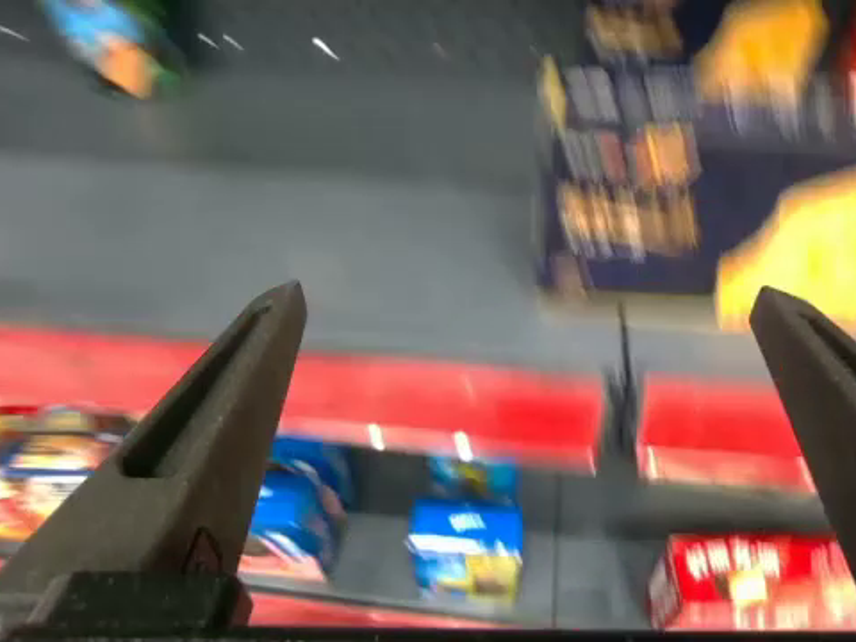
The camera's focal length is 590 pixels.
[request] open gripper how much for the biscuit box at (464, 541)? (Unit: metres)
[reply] 0.098 metres
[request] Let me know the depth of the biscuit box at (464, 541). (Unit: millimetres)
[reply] 488 millimetres
